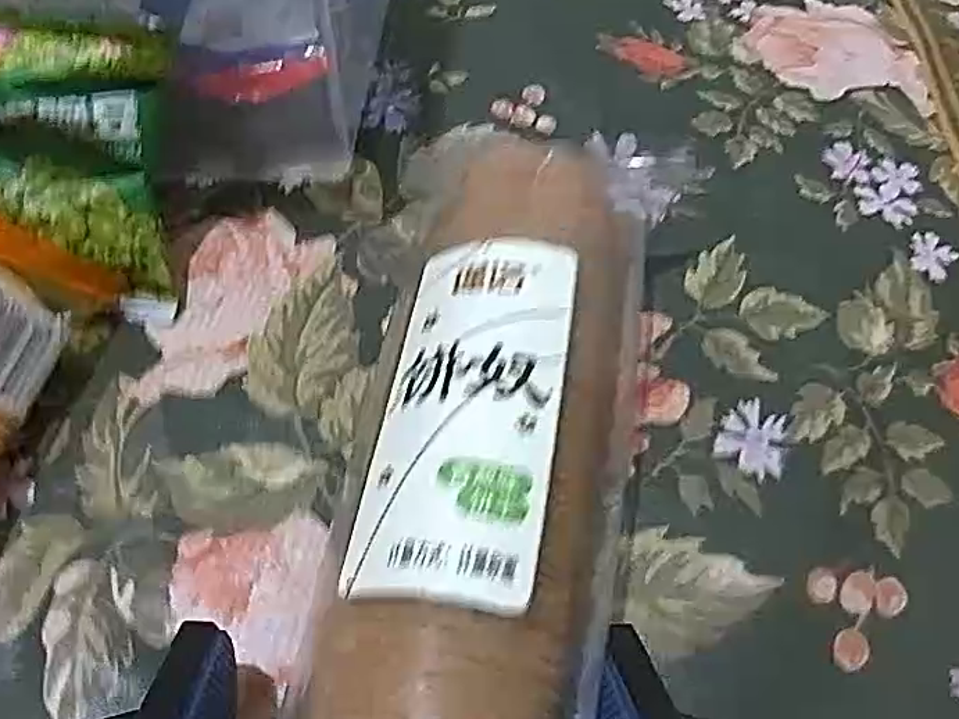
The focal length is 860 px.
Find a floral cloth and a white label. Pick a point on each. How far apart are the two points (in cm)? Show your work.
Floral cloth: pixel (923, 550), depth ≈ 12.8 cm
White label: pixel (453, 505), depth ≈ 10.5 cm
Difference in the image plane ≈ 8.5 cm
Depth difference = 12.8 - 10.5 = 2.3 cm
Total distance = sqrt(difference in the image plane^2 + depth difference^2) = sqrt(8.5^2 + 2.3^2) = 8.8 cm
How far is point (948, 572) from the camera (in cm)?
12.6
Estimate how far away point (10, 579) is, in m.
0.139
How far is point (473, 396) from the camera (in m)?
0.111
